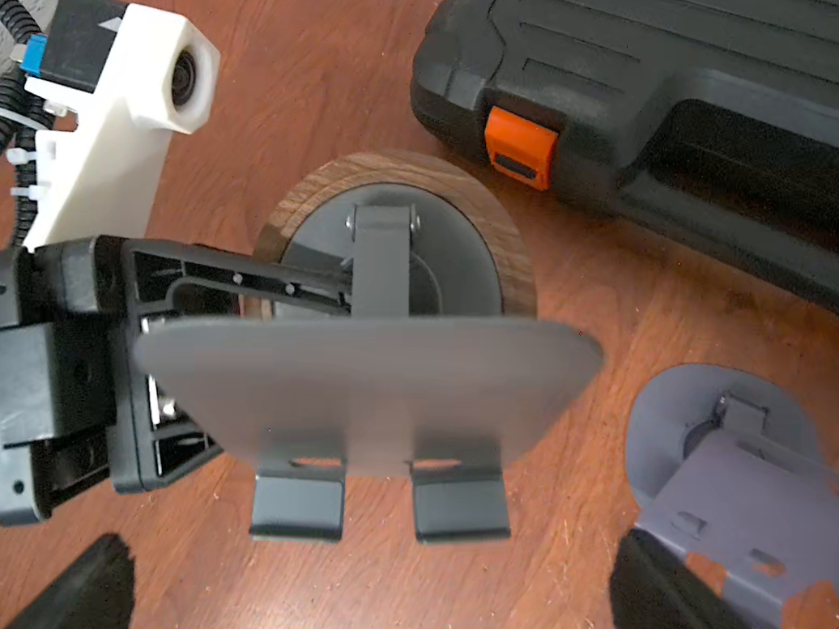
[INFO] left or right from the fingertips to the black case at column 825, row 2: right
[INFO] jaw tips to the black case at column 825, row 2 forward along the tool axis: 7.8 inches
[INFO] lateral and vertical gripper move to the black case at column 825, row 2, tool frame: right: 7.7 inches, then up: 2.9 inches
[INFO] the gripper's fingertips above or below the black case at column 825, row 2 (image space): below
